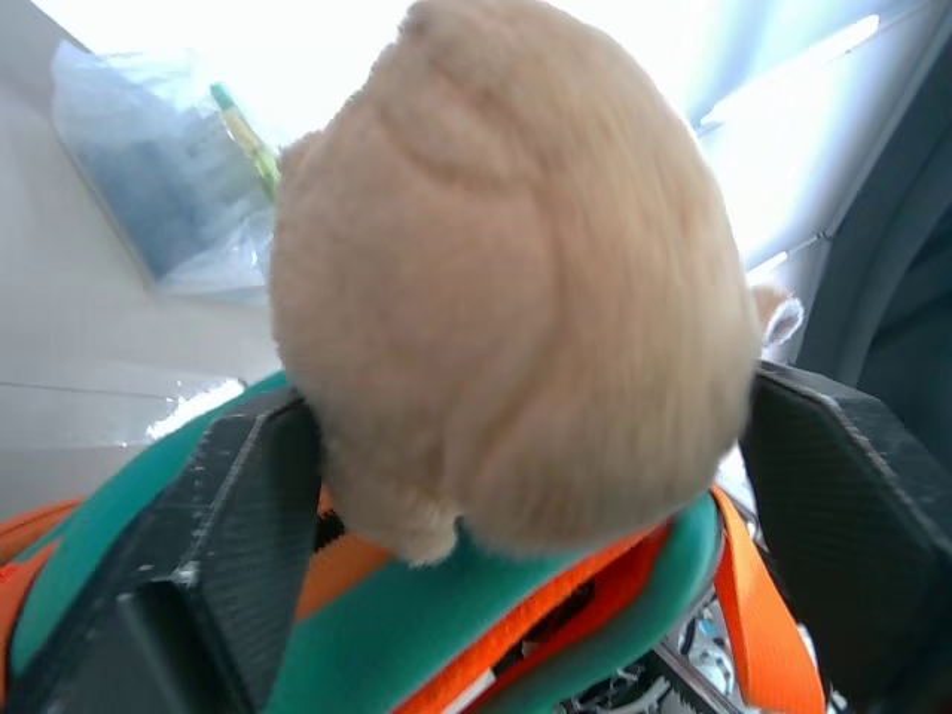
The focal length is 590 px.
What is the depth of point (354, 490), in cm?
9.1
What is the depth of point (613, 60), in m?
0.074
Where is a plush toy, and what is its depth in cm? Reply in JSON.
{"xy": [506, 296], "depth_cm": 6.8}
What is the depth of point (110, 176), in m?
0.466
